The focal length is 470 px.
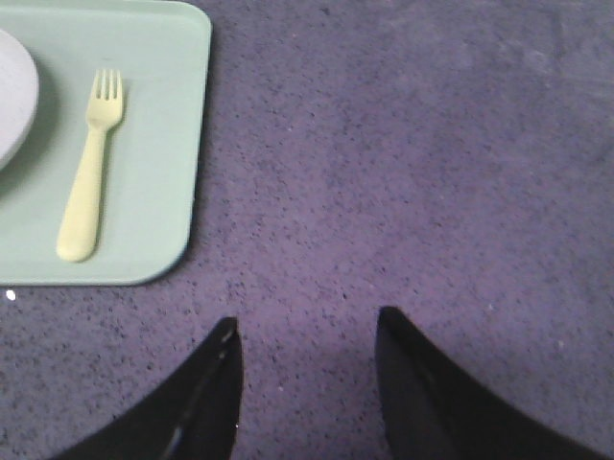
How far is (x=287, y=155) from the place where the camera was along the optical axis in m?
0.351

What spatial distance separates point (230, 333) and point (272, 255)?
0.677 ft

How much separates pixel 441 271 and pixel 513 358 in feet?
0.216

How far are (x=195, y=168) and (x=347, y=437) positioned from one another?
0.633 ft

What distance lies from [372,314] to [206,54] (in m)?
0.246

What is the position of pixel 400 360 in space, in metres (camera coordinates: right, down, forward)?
(0.018, 0.027, 0.091)

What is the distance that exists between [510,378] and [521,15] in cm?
35.6

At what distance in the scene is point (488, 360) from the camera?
28.4cm

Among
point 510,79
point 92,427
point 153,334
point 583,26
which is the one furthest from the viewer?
point 583,26

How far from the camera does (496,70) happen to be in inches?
16.52

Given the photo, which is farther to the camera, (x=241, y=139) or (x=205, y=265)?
(x=241, y=139)

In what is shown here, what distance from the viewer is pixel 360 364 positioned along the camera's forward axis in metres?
0.277

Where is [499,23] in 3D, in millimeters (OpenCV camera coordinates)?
(186, -187, 454)

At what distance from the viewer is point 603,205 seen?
1.155ft

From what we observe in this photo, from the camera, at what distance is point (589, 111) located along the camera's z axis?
40.2cm

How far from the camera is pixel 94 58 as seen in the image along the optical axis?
384 mm

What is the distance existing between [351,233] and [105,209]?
16.5 centimetres

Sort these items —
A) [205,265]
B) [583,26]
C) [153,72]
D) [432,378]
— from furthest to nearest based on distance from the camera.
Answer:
[583,26] → [153,72] → [205,265] → [432,378]

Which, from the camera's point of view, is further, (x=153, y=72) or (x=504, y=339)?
(x=153, y=72)

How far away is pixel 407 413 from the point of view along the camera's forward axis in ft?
0.289

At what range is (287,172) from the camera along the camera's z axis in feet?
1.127

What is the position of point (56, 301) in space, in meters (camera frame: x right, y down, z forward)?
(-0.147, 0.049, 0.282)

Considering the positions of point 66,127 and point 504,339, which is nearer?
point 504,339
